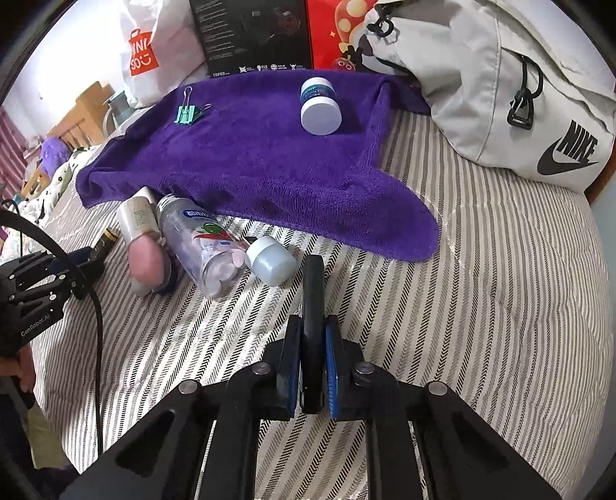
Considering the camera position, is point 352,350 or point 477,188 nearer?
point 352,350

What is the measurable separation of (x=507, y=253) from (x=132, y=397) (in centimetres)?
29.5

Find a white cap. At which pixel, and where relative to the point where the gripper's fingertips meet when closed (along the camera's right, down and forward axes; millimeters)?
(260, 248), offset (-30, -44, -2)

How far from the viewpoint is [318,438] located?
99mm

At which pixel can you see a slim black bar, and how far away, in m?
[313,308], 0.112 m

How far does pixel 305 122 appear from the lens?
18.3cm

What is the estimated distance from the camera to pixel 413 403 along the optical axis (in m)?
0.062

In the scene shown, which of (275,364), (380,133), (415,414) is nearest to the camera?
(415,414)

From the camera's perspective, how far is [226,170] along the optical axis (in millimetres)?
187

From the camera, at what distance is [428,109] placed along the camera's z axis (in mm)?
206

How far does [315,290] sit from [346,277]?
0.090ft

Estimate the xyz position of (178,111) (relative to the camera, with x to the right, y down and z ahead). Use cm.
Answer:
(-18.9, -21.1, 24.3)

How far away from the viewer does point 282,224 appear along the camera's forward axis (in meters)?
0.153

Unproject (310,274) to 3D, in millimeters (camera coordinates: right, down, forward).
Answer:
(-1, 7, 123)

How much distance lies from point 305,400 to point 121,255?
0.197m

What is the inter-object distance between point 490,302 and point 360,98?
0.786 ft

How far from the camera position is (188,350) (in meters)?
0.125

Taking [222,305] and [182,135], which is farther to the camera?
[182,135]

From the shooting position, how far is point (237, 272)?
147 millimetres
